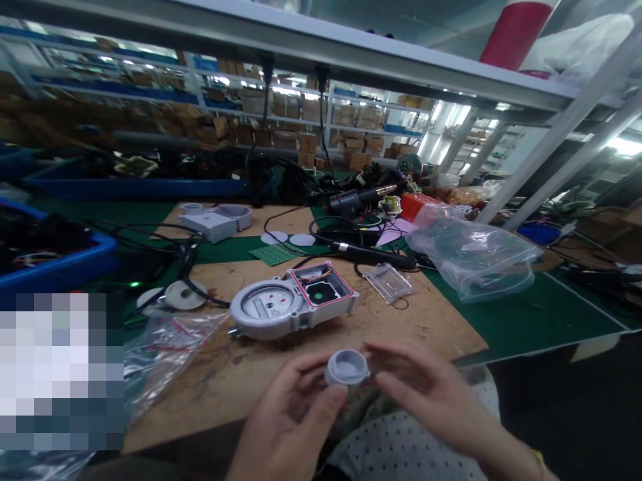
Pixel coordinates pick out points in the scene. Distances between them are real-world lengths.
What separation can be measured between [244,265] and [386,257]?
299 millimetres

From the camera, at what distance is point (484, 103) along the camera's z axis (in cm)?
56.8

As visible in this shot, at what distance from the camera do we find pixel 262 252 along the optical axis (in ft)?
1.669

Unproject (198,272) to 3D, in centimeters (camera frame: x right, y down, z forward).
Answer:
(-23.1, 8.3, 44.7)

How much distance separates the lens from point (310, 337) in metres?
0.314

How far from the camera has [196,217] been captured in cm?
53.8

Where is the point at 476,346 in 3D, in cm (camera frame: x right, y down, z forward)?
(25.5, 23.0, 29.5)

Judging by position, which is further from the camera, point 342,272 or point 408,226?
point 408,226

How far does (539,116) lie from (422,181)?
54.2 centimetres

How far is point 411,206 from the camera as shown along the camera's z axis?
0.696 metres

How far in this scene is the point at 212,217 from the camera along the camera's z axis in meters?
0.549

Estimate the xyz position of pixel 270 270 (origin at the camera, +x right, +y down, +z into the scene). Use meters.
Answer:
(-0.099, 0.082, 0.447)

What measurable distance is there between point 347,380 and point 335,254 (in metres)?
0.318

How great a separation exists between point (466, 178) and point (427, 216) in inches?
20.59

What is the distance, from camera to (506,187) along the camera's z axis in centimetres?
50.5

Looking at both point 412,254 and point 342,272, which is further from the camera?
point 412,254

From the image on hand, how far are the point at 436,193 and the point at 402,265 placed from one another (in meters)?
0.554

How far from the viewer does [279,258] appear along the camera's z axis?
477 millimetres

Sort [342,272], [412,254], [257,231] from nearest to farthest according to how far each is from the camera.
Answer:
[342,272], [412,254], [257,231]

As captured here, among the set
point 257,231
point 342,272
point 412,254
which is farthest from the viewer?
point 257,231

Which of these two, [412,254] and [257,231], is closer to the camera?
[412,254]

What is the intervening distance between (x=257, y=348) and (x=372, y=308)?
0.189m

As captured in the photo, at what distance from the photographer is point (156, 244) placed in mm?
493
